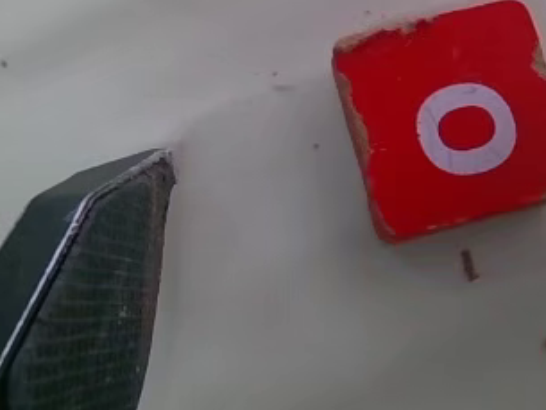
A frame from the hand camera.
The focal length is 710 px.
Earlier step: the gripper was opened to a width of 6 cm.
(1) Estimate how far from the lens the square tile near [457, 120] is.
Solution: Approximately 0.095 m
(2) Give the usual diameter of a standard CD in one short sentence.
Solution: A standard CD is 12 cm in diameter.
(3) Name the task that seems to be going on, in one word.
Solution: Grasping
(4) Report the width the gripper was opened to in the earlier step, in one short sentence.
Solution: The gripper was opened to 6 cm.
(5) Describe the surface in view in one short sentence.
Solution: It is a plain, pale grey or white surface with a few small specks on it.
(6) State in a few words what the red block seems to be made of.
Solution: Painted wood, chipped at the edges
